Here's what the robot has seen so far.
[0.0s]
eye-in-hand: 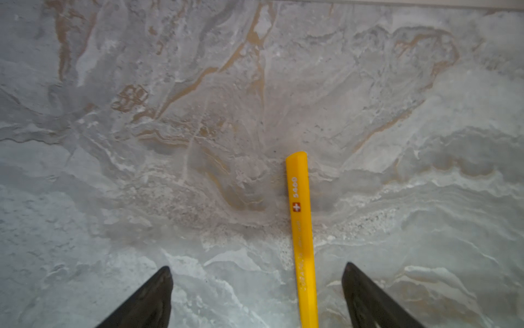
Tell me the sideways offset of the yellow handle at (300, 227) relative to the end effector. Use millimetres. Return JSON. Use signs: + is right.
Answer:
{"right_mm": 28}
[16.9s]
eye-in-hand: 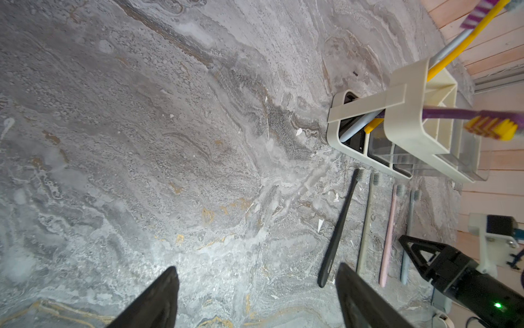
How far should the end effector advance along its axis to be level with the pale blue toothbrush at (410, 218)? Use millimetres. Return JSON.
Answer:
{"answer_mm": 237}
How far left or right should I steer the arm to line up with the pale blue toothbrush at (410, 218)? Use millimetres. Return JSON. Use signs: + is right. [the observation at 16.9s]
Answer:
{"right_mm": 324}
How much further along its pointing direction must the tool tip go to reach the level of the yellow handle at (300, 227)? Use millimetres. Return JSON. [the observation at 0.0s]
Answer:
{"answer_mm": 26}
